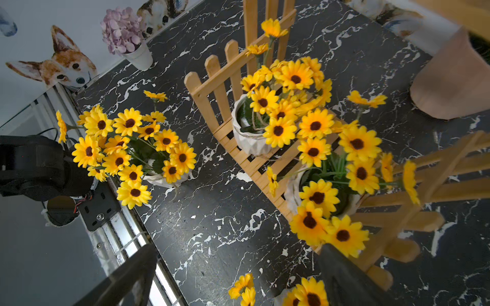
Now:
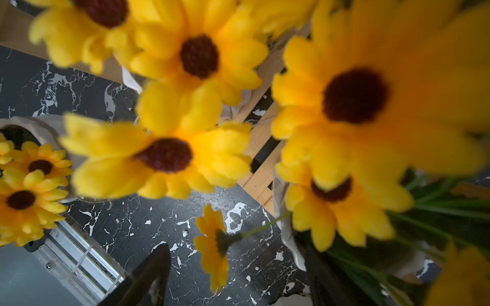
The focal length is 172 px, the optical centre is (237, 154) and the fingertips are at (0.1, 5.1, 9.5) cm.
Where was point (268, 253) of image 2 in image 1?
[277, 249]
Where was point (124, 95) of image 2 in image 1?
[201, 136]
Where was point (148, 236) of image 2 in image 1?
[190, 228]
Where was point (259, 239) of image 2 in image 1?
[272, 237]
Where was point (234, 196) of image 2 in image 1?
[258, 204]
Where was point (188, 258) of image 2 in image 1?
[217, 249]
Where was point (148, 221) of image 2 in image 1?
[193, 216]
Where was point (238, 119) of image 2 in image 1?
[267, 156]
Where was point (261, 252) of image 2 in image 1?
[272, 248]
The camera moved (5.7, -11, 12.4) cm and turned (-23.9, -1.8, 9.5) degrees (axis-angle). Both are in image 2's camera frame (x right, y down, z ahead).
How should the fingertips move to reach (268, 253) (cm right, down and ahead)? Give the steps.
In image 1: (277, 249)
Lens distortion: small
Corrected for the turn = (277, 249) rotated by (23.9, 1.8, -9.5) degrees = (286, 163)
Disparity in y = 163 − 253 = -90 px
Pixels from centre = 163 − 154 = 9 px
Depth = (focal length × move down − pixels from centre × move ahead) ÷ disparity = (172 × (-11) − 9 × 12.4) ÷ (-90) = (-1892 − 111.6) ÷ (-90) = -2003.6 ÷ (-90) = 22.3 cm
Right of the camera ≈ 4.0 cm
Down from the camera ≈ 12.0 cm
Offset = (right, down, depth) − fingertips = (4.0, 12.0, 22.3) − (0.1, 5.1, 9.5) = (3.9, 6.9, 12.8) cm
Would the fingertips close on that exact spot? no
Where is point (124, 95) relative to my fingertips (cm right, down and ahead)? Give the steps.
In image 1: (201, 136)
Lens distortion: small
Corrected for the turn = (201, 136) rotated by (23.9, 1.8, -9.5) degrees = (193, 63)
Disparity in x = 193 − 124 = 69 px
Pixels from centre = 193 − 237 = -44 px
Depth = (focal length × move right − pixels from centre × move ahead) ÷ disparity = (172 × 5.7 − (-44) × 12.4) ÷ 69 = (980.4 − (-545.6)) ÷ 69 = 1526 ÷ 69 = 22.1 cm
Right of the camera ≈ -14.5 cm
Down from the camera ≈ -7.2 cm
Offset = (right, down, depth) − fingertips = (-14.5, -7.2, 22.1) − (0.1, 5.1, 9.5) = (-14.6, -12.3, 12.6) cm
Would the fingertips close on that exact spot? no
